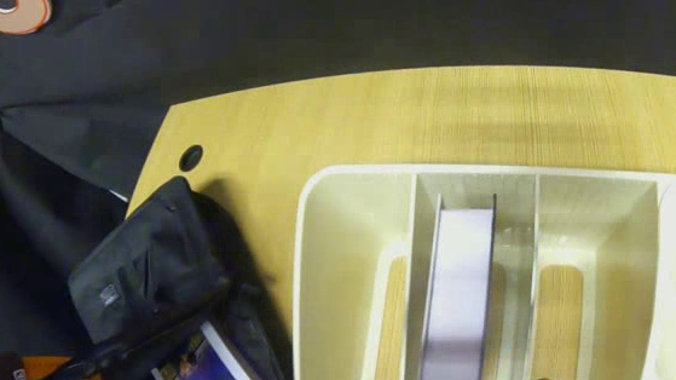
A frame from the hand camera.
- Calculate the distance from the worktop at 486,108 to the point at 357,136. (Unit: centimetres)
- Approximately 17.0 cm
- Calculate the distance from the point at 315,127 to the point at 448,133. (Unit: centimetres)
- Approximately 18.9 cm
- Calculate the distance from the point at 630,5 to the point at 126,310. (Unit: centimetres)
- Approximately 70.2 cm
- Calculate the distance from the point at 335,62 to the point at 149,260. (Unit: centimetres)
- Approximately 38.6 cm
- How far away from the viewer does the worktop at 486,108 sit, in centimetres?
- Approximately 44.9 cm
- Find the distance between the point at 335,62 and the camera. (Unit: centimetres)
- Approximately 52.5 cm
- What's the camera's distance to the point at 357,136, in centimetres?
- Approximately 50.7 cm
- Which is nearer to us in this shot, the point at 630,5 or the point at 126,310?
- The point at 630,5
